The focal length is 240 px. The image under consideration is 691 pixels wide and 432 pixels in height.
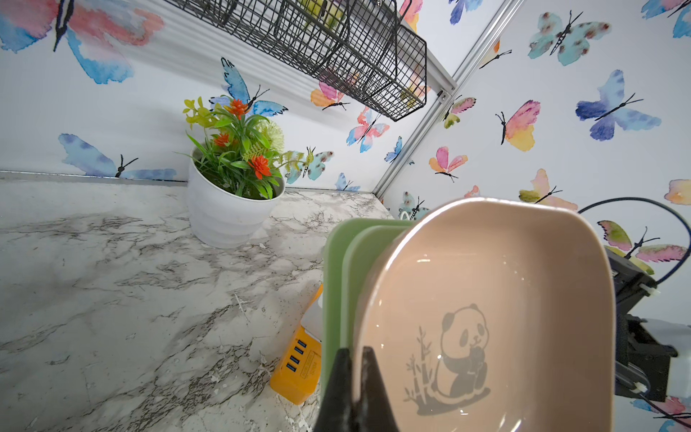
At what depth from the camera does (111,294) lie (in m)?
0.263

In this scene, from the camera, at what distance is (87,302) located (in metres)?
0.248

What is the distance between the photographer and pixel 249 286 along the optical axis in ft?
1.188

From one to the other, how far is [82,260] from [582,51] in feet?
3.208

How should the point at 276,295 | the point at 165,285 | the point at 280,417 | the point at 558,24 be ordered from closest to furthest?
1. the point at 280,417
2. the point at 165,285
3. the point at 276,295
4. the point at 558,24

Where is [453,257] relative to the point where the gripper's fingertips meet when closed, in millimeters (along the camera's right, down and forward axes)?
(54, -32, 32)

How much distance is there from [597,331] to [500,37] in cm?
80.7

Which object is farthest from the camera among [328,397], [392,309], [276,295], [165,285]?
[276,295]

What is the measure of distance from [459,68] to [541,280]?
747 mm

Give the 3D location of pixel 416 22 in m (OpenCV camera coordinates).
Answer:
(0.142, -0.387, 0.506)

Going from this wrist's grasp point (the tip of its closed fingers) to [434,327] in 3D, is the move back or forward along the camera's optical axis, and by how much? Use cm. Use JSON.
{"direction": "forward", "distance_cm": 2.9}

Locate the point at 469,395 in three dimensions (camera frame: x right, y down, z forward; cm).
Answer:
(6.5, 8.8, 13.0)

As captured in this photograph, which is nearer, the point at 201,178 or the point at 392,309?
the point at 392,309

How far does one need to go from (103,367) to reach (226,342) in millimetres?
107

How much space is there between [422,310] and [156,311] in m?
0.305

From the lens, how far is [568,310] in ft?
0.399

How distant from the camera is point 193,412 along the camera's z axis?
237mm

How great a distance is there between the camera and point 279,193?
380mm

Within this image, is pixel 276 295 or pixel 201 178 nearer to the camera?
pixel 201 178

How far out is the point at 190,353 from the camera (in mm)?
268

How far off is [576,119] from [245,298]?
31.26 inches

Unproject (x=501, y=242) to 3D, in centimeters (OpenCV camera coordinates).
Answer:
(8.2, 1.1, 12.9)

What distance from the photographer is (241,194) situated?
0.321 metres

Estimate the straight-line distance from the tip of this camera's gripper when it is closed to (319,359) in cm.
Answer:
22.6

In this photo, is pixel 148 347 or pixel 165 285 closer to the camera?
pixel 148 347

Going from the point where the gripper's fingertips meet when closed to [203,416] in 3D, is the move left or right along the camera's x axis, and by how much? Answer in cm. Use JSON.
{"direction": "left", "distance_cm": 14.5}

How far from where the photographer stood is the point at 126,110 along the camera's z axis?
0.336m
